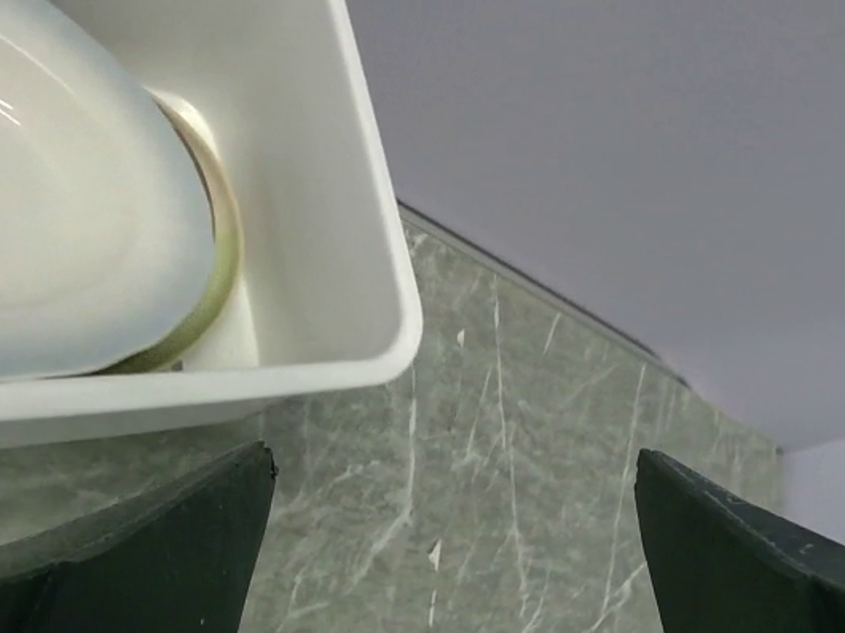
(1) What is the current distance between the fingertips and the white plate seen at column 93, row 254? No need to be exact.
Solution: roughly 229 millimeters
